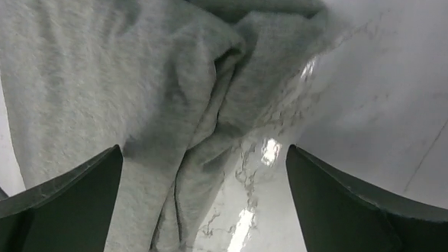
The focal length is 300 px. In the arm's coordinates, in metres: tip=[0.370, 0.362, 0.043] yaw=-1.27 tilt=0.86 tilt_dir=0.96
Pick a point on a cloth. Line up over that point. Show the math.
Cloth: at (111, 59)
Spot straight below the gripper: (211, 151)
Offset right in the image ≈ -0.048 m
Offset up in the image ≈ 0.046 m
Image right, in the arm's axes = (cos(yaw), sin(yaw)) = (cos(-1.27), sin(-1.27)) = (0.296, -0.955)
Image up, in the arm's axes = (-sin(yaw), cos(yaw)) = (0.955, 0.296)
Move = offset right × image right + offset up × image up = -0.048 × (0.296, -0.955) + 0.046 × (0.955, 0.296) = (0.030, 0.059) m
New position = tip + move = (0.370, 0.362) + (0.030, 0.059) = (0.400, 0.421) m
Distance to move = √(0.030² + 0.059²) = 0.066 m
Lined up before moving (within 0.02 m)? 0.066 ≥ 0.02, so no
